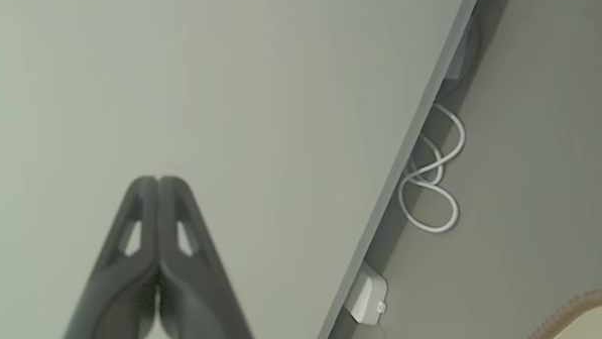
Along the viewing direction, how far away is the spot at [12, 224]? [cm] 74.4 cm
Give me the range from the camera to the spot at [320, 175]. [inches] 33.3 in
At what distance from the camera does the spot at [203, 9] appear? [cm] 66.8 cm
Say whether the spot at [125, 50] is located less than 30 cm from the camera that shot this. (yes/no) no
